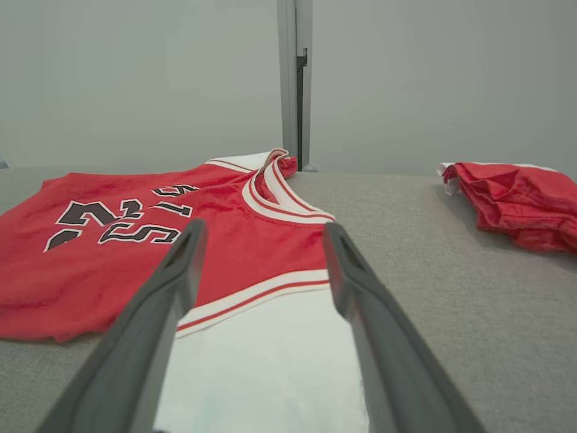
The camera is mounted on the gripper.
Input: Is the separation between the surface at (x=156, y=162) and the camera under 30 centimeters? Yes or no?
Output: No.
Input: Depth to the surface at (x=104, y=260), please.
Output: 22 centimeters.
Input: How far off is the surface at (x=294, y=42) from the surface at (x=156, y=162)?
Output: 47 centimeters.
